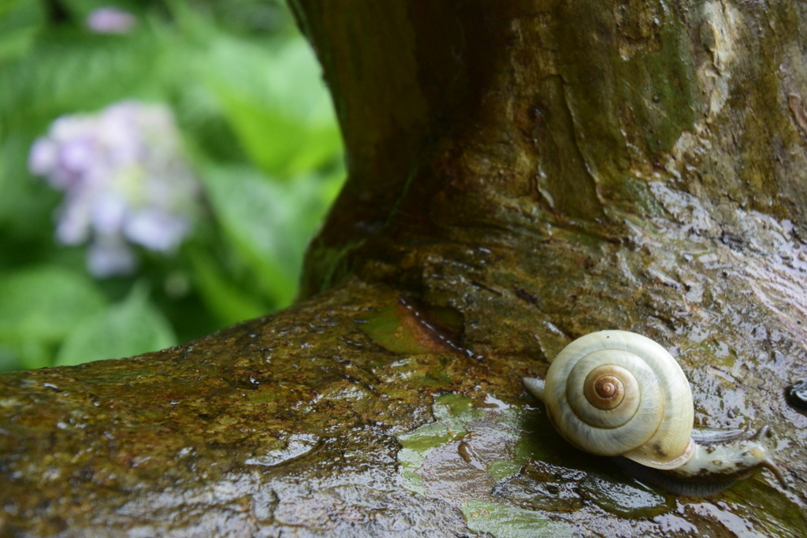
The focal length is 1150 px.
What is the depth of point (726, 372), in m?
0.491
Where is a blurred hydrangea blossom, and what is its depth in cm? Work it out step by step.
Pixel: (119, 183)
Edges: (88, 115), (149, 249)
Size in pixels = √((149 − 88)² + (249 − 115)²) = 147 px
Actual size ≈ 11.0 cm
Depth = focal length × actual size / size in pixels = 1150 × 11.0 / 147 = 86.1 cm
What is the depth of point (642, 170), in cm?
51.4
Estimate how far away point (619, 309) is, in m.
0.503
